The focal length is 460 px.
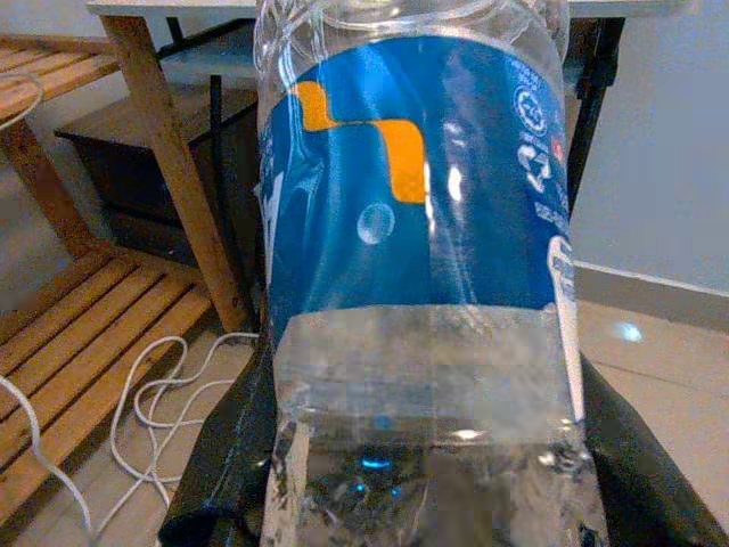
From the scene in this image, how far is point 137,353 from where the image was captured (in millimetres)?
870

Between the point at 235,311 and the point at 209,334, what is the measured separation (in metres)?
0.106

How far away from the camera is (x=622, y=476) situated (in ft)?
0.202

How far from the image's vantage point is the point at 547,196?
2.61 inches

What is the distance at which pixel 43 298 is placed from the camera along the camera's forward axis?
1.005 meters

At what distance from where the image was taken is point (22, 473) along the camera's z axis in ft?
2.374

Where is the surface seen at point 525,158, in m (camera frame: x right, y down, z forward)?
(0.023, -0.016, 0.065)

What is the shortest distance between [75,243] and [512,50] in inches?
48.98

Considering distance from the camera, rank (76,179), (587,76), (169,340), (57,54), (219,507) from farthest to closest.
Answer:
(76,179) → (169,340) → (57,54) → (587,76) → (219,507)

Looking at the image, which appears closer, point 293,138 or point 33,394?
point 293,138

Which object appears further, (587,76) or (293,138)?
(587,76)

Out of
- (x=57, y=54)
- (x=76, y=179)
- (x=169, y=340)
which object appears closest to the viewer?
(x=57, y=54)

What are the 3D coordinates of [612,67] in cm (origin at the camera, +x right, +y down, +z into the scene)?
(25.5, -20.6, 46.9)

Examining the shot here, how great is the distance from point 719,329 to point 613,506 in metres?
1.115

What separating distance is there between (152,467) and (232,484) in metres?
0.915

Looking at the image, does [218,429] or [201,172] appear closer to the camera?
[218,429]

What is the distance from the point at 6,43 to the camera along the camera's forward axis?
0.796 meters

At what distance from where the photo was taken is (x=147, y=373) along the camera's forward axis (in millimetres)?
906

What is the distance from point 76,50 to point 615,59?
0.770m

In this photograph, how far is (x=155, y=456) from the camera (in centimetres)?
84.3

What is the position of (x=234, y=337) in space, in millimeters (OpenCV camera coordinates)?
(-289, 155, 1018)

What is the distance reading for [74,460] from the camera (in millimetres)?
854

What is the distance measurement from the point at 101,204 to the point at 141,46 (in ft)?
1.901
